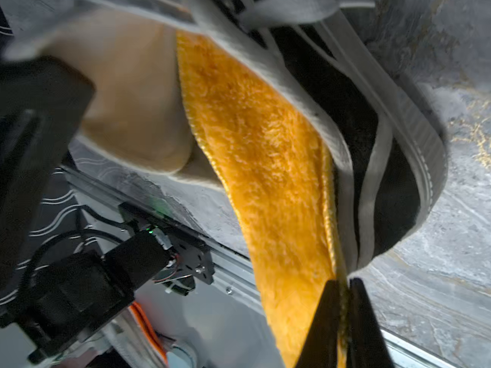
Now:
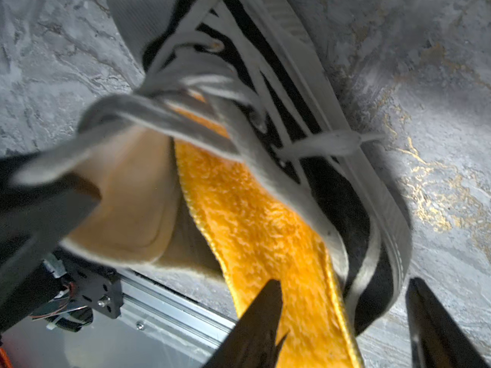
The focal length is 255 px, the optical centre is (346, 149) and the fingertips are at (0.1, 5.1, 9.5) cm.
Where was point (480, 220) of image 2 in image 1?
out of view
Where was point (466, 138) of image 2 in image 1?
out of view
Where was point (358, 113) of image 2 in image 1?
[397, 51]
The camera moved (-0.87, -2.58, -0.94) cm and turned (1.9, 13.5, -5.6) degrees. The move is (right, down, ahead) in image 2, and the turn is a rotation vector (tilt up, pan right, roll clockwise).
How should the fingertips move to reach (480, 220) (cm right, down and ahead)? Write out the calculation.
In image 1: out of view, so can't triangulate
Depth by eye ≈ 16.8 cm
Right of the camera ≈ 8.9 cm
Down from the camera ≈ 4.4 cm
Offset = (right, down, depth) - fingertips = (8.9, 4.4, 16.8) - (0.1, 5.1, 9.5) = (8.8, -0.7, 7.3) cm
Would the fingertips close on that exact spot? no
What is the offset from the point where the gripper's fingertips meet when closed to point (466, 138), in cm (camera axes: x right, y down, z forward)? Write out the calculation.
In image 1: out of view, so can't triangulate
Depth by eye ≈ 15.5 cm
Right of the camera = (x - centre x) × depth / focal length = (466 - 346) × 15.5 / 255 = 7.3 cm
Down from the camera = (y - centre y) × depth / focal length = (138 - 149) × 15.5 / 255 = -0.7 cm
Offset = (right, down, depth) - fingertips = (7.3, -0.7, 15.5) - (0.1, 5.1, 9.5) = (7.2, -5.8, 6.0) cm
Would the fingertips close on that exact spot? no
